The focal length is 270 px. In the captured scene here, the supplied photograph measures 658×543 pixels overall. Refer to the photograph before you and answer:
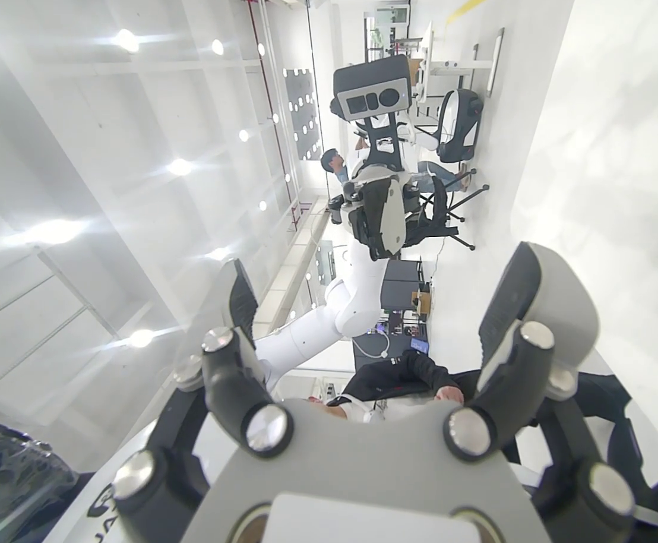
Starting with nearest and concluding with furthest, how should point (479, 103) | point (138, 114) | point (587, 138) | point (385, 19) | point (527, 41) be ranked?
point (587, 138)
point (527, 41)
point (479, 103)
point (138, 114)
point (385, 19)

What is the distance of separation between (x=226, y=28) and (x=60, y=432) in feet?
20.336

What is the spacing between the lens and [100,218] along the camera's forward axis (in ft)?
11.618

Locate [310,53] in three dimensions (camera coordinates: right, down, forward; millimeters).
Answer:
(-402, -4846, 5487)

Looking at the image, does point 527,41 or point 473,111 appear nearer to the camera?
point 527,41

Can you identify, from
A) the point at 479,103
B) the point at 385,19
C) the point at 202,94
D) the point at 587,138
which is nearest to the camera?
the point at 587,138

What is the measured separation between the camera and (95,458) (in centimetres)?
385.7

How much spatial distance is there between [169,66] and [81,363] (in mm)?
3980

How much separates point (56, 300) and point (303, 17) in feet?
21.086

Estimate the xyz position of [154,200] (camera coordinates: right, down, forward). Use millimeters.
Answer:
(-2328, -1009, 3959)

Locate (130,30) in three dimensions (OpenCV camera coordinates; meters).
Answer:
(-2.444, -3.042, 3.433)

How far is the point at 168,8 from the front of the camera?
377.9 centimetres

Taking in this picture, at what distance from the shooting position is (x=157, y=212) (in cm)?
401.8

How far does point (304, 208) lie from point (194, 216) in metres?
2.955

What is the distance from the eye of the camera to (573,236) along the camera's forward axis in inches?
10.93

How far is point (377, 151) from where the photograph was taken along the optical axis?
0.239 meters

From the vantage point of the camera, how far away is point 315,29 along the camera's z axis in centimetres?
526.7

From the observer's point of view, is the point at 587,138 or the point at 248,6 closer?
the point at 587,138

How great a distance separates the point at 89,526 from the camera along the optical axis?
0.362 m

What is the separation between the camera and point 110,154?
11.375ft

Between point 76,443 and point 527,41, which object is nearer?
point 527,41

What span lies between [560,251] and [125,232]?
4.425 meters

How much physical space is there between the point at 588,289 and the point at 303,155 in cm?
687.6
